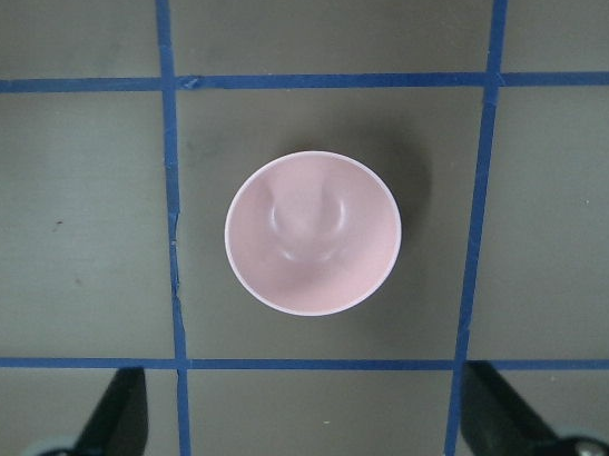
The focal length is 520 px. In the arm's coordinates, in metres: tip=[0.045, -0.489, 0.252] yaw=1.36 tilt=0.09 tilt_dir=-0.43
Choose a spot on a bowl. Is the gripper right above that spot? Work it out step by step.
Bowl: pixel (312, 225)
Where the gripper would land: (285, 205)
Error right in the picture ≈ 0.020 m
Error up in the picture ≈ -0.016 m
Picture right, in the arm's axes = (cos(yaw), sin(yaw)) = (cos(1.36), sin(1.36)) = (0.209, 0.978)
Picture up, in the arm's axes = (-sin(yaw), cos(yaw)) = (-0.978, 0.209)
Move = error right × picture right + error up × picture up = 0.020 × (0.209, 0.978) + (-0.016) × (-0.978, 0.209) = (0.020, 0.016) m
Goal = tip + move = (0.045, -0.489) + (0.020, 0.016) = (0.065, -0.473) m
Distance to move = √(0.020² + 0.016²) = 0.026 m
Lined up (within 0.02 m)? 0.026 ≥ 0.02, so no
